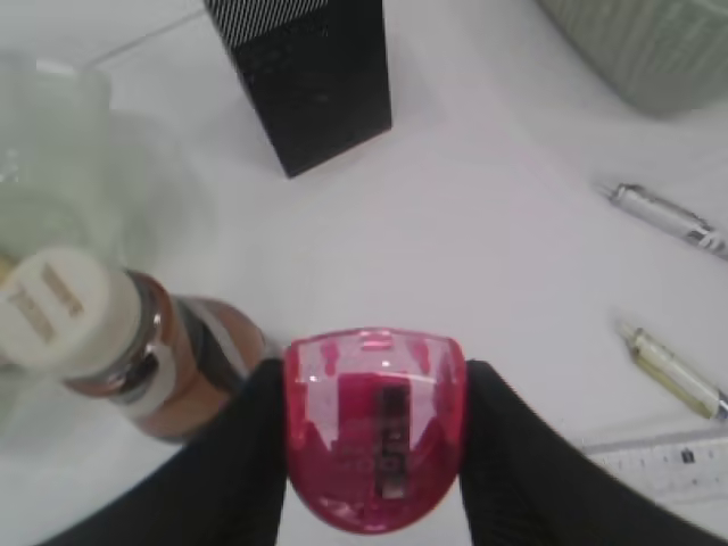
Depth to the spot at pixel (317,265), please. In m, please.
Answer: around 0.309 m
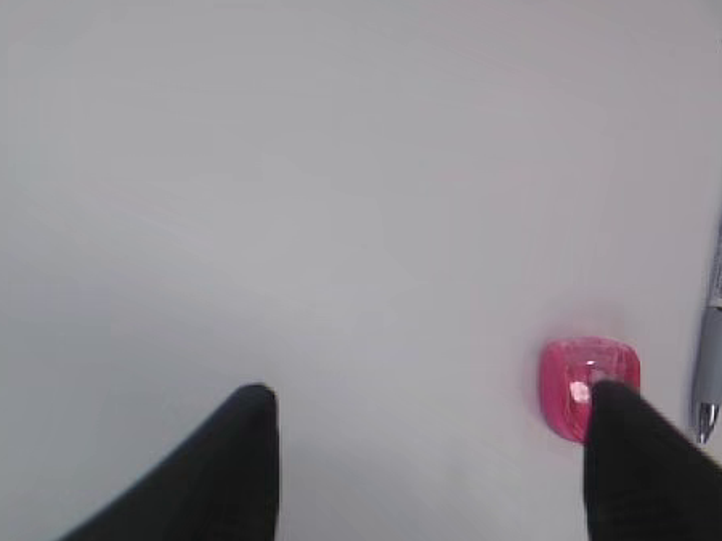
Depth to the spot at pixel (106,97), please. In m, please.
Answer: around 0.277 m
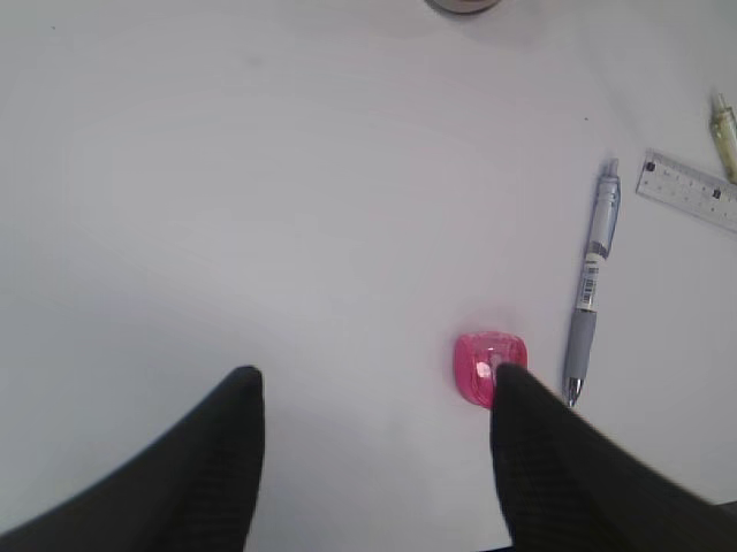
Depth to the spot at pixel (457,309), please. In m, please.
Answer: around 0.315 m
